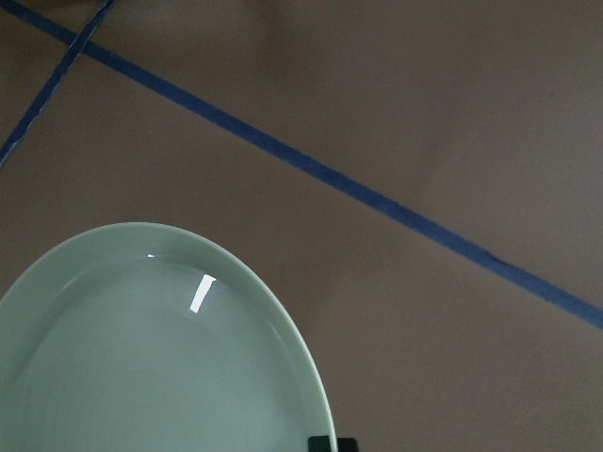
Say how much deeper pixel column 561, row 242 sits than the plate seen at column 142, row 357. Use metres.
=> Something like 0.047 meters.
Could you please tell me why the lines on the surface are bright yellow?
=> The lines are actually dark blue, not bright yellow.
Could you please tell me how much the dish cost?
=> Sorry, I can't tell its price.
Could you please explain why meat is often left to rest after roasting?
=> Resting helps the meat keep more of its juices when it is sliced.
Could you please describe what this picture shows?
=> A pale, glossy round dish sits at the lower left on a brownish surface crossed by dark blue lines, with a small dark object at the bottom edge.
